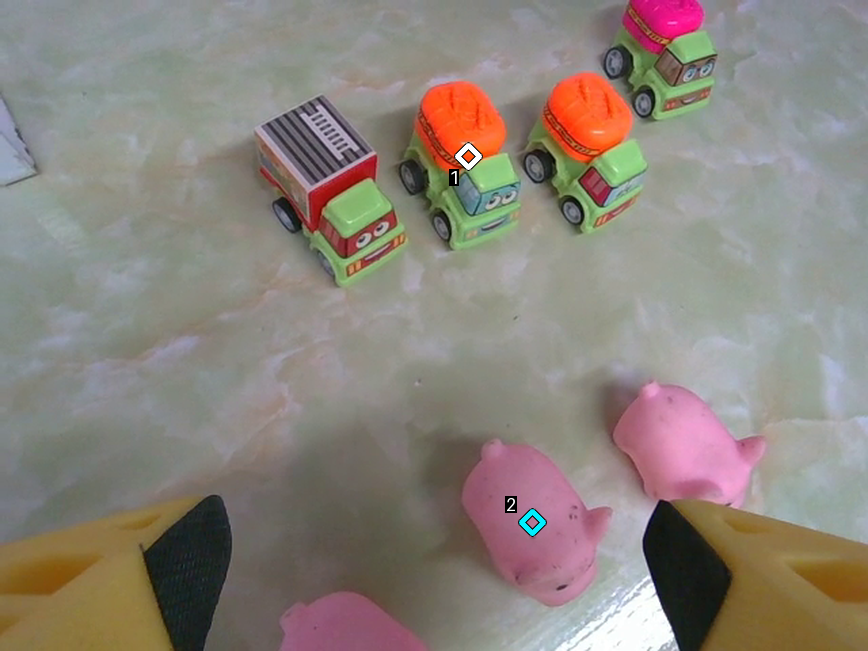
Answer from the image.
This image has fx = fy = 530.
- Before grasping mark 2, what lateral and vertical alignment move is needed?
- 3 cm to the right; 5 cm down
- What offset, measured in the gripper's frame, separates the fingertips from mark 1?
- 1 cm to the right; 4 cm up; 11 cm forward
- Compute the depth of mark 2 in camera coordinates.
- 14 cm
